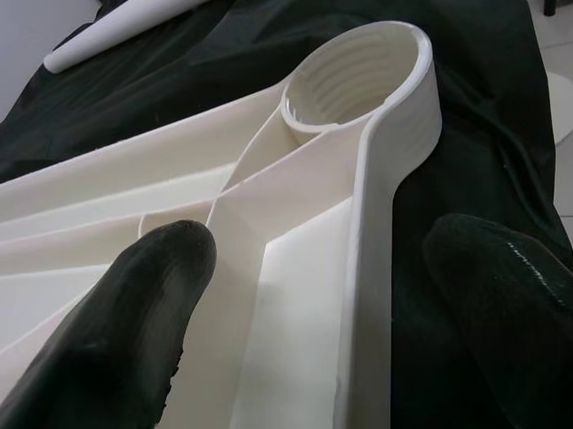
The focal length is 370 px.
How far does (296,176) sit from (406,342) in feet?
0.231

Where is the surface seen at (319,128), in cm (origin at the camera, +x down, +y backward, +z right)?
(-3.2, -13.9, 1.2)

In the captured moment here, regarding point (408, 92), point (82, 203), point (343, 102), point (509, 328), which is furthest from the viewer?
point (82, 203)

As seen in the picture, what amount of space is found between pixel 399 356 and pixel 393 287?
2.6 centimetres

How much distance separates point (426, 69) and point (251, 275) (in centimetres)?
10.0

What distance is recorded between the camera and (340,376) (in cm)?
8.0

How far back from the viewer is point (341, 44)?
15.9 cm

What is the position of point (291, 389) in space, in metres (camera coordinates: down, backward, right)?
(0.056, -0.118, 0.001)

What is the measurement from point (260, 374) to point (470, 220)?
8.6 centimetres

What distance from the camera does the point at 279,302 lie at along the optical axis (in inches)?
5.60

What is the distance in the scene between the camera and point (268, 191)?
0.485 ft

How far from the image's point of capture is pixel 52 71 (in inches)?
24.83

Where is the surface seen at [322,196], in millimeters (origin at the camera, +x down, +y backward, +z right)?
(-7, -149, 15)

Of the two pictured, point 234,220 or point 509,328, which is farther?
point 234,220

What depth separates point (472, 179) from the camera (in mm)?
143

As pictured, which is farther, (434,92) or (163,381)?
(434,92)

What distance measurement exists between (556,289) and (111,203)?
10.04 inches

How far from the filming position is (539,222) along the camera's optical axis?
0.423 feet

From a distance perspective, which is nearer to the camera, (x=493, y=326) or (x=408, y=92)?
(x=493, y=326)

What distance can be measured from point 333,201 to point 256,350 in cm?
6.4

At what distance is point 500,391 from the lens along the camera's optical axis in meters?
0.074

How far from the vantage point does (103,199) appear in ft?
0.860

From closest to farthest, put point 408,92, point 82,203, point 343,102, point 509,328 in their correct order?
point 509,328, point 408,92, point 343,102, point 82,203
